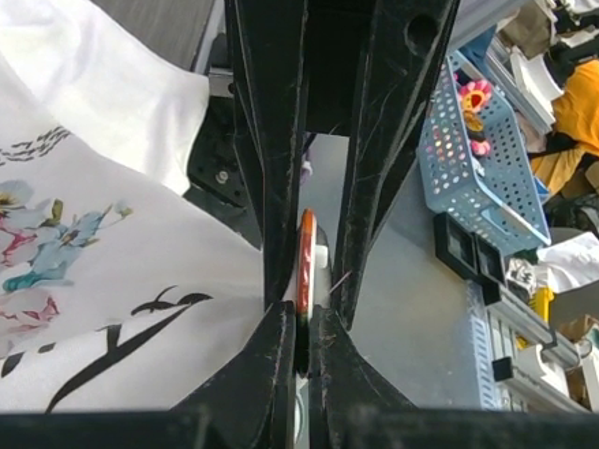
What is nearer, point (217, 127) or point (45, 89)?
point (45, 89)

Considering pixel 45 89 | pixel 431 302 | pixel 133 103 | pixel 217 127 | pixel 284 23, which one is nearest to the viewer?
pixel 284 23

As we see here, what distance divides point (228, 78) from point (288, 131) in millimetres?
402

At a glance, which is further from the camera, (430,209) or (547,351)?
(547,351)

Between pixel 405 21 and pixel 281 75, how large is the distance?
3.4 cm

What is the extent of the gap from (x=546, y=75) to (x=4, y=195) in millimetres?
1322

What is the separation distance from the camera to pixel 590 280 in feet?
4.478

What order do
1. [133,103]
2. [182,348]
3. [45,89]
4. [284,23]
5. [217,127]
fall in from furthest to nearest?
[217,127] → [133,103] → [45,89] → [182,348] → [284,23]

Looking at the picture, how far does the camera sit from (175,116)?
1.668 feet

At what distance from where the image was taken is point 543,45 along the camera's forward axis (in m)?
1.399

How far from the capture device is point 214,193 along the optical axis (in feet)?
1.665

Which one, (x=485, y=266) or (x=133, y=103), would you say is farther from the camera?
(x=485, y=266)

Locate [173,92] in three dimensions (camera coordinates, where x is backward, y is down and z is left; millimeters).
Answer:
(-521, -116, 110)

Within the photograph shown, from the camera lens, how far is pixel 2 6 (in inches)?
16.92

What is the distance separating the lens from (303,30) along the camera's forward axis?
15.1cm

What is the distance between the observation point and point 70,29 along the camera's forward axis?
46.9 centimetres

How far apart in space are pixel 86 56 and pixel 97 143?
0.081 meters

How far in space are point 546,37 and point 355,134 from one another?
141.5cm

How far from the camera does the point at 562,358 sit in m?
0.906

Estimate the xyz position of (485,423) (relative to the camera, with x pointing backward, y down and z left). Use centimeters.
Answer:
(-3.3, 1.1, -1.0)

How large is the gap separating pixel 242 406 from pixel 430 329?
0.631m

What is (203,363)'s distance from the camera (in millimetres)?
176

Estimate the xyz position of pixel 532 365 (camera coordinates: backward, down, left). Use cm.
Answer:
(-82.4, 20.0, -33.1)
